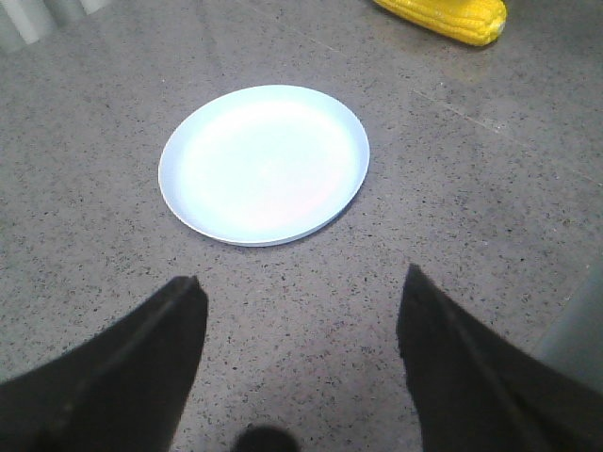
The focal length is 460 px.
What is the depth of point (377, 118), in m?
0.443
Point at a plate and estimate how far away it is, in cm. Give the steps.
Pixel: (267, 162)
Endpoints: (164, 199), (365, 132)
Span in pixels = √((365 - 164)² + (199 - 132)²) = 212 px
Physical span ≈ 18.2 cm
Distance = focal length · physical span / span in pixels = 460 · 18.2 / 212 = 39.5 cm
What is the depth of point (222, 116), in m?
0.451
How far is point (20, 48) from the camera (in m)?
0.589
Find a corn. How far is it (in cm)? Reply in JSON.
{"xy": [474, 23], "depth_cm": 46.6}
